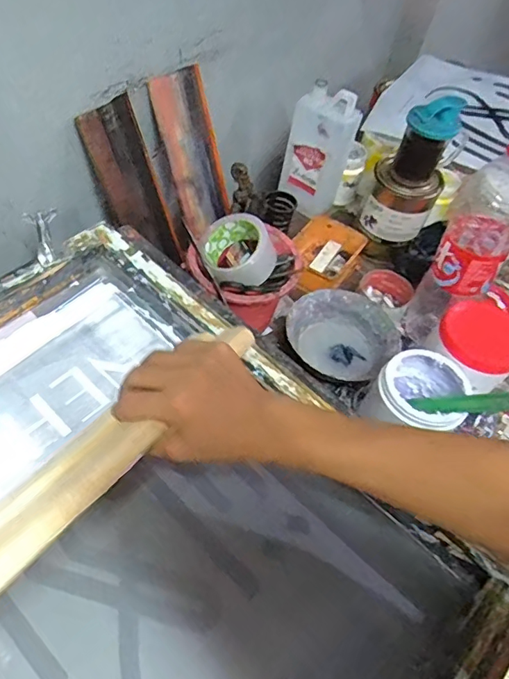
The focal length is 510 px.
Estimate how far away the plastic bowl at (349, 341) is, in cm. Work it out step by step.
Edge pixels: (285, 335), (401, 335)
Real size: about 16.8 cm
Size in pixels = 401 - 285 = 116 px
Depth = focal length * real size / size in pixels = 510 * 16.8 / 116 = 73.9 cm
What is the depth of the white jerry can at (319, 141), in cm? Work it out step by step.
Edge pixels: (341, 89), (301, 214)
Real size: about 22.8 cm
Size in pixels = sqrt((341 - 301)^2 + (214 - 89)^2) = 131 px
Depth = focal length * real size / size in pixels = 510 * 22.8 / 131 = 88.8 cm
